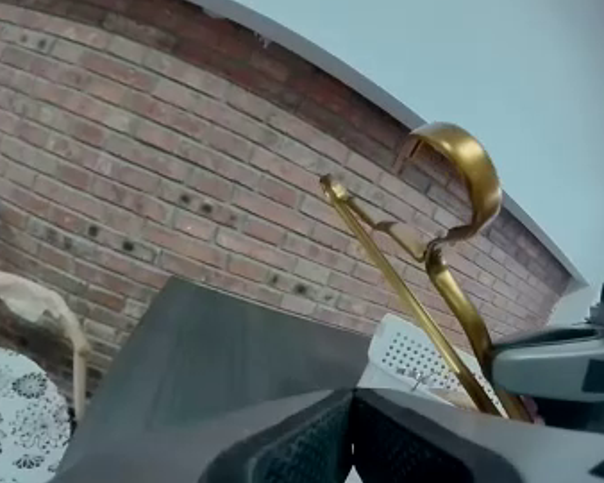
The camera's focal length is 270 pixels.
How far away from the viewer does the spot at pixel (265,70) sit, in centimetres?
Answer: 66.8 cm.
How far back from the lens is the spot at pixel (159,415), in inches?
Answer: 12.8 in.
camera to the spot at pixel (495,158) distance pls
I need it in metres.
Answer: 0.701 m.
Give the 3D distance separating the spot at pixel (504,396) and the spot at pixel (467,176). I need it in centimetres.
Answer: 13.2 cm.
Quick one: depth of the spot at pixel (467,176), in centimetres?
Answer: 7.4 cm.
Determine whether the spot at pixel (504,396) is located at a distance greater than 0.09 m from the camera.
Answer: Yes.
